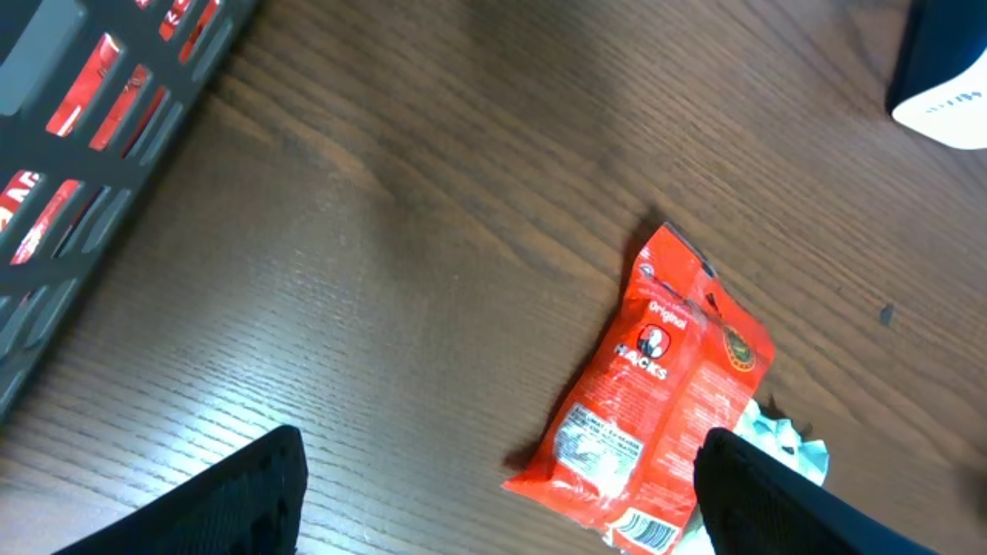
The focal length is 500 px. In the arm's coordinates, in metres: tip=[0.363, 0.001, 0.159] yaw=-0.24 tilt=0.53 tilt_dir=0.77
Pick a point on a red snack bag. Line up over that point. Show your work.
Red snack bag: pixel (656, 392)
Spot straight below the gripper: (397, 338)
Error right in the image ≈ 0.129 m
Error up in the image ≈ -0.027 m
Image right, in the arm's axes = (cos(yaw), sin(yaw)) = (cos(-0.24), sin(-0.24)) = (0.971, -0.238)
Image up, in the arm's axes = (-sin(yaw), cos(yaw)) = (0.238, 0.971)
Move = error right × image right + error up × image up = 0.129 × (0.971, -0.238) + (-0.027) × (0.238, 0.971) = (0.119, -0.057) m
Goal = tip + move = (0.363, 0.001) + (0.119, -0.057) = (0.482, -0.056) m
Length of the move = √(0.119² + (-0.057)²) = 0.132 m
Already lined up (within 0.02 m)? 0.132 ≥ 0.02, so no
